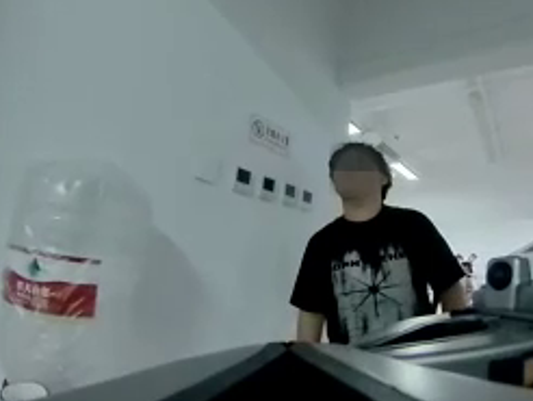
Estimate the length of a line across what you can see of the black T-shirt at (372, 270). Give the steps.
True span ≈ 50.6 cm
Edge pixels: (294, 301), (445, 242)
Span in pixels = √((445 − 294)² + (301 − 242)²) = 162 px
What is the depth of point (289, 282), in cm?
131.5
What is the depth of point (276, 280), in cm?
125.1
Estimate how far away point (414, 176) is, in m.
5.356
